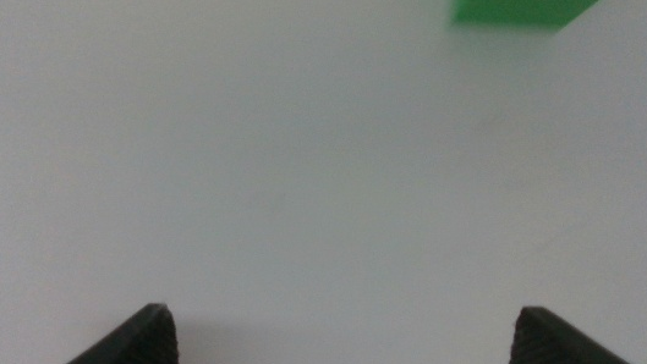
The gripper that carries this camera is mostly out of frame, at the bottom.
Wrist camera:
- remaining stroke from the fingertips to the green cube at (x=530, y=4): 0.153 meters
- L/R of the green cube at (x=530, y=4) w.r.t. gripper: Right
